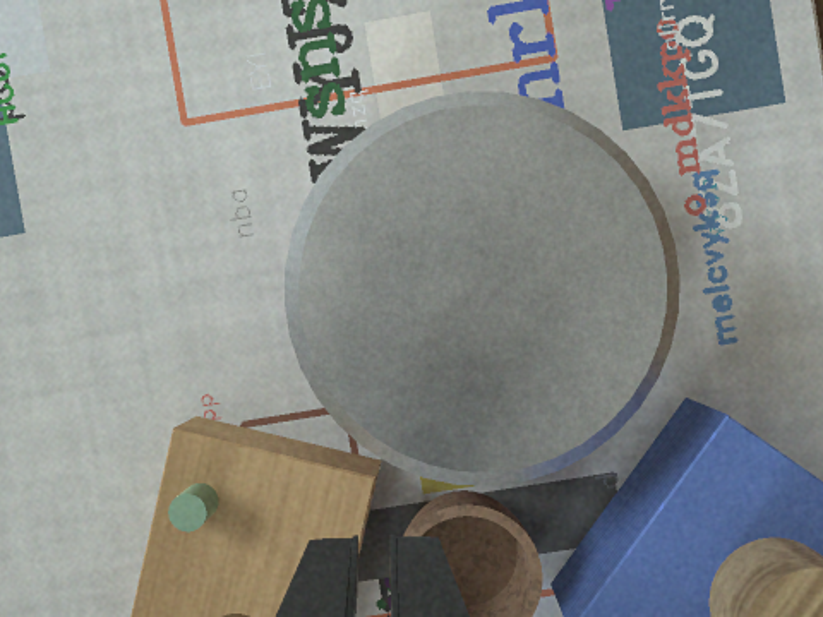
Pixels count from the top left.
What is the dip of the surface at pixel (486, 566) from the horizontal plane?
0°

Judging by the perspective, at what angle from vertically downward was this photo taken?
2°

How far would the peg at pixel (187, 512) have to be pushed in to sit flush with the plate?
0.9cm

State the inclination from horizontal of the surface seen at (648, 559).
0°

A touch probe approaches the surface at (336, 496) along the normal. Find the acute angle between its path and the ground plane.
90°

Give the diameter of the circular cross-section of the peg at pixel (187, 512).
0.9cm

